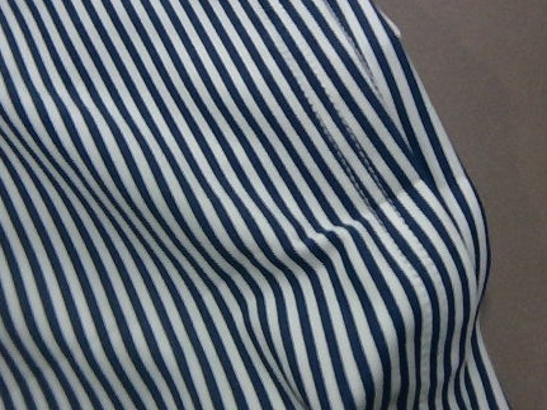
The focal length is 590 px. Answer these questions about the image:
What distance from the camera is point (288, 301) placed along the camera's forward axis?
0.189m

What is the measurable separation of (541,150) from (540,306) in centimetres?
5.4

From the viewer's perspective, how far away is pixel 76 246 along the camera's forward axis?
0.202 metres

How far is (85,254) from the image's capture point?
0.202 m

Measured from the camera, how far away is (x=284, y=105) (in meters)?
0.202

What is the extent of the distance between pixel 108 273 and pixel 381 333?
9.3 centimetres

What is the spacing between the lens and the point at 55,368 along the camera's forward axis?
200 millimetres

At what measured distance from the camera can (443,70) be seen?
0.698 ft

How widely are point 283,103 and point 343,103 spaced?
0.068 ft

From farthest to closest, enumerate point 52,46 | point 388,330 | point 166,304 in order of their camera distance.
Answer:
point 52,46 > point 166,304 > point 388,330

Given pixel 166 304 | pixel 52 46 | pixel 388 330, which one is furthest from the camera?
pixel 52 46

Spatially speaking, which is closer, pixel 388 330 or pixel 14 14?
pixel 388 330

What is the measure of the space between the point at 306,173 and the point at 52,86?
3.89 inches

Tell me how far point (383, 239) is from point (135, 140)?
0.092 metres

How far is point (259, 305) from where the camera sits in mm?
193

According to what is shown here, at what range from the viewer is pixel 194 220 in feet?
0.646

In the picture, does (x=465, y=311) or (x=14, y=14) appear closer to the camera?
(x=465, y=311)

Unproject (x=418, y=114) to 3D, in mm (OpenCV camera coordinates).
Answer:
(50, -31, 199)

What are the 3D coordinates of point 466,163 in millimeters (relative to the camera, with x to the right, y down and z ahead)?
(68, -15, 204)

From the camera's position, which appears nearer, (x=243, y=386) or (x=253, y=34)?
(x=243, y=386)

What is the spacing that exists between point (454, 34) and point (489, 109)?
3.2 centimetres

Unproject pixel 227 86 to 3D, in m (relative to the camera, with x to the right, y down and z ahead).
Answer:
(-0.016, -0.042, 0.207)

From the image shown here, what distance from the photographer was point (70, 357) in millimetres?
199
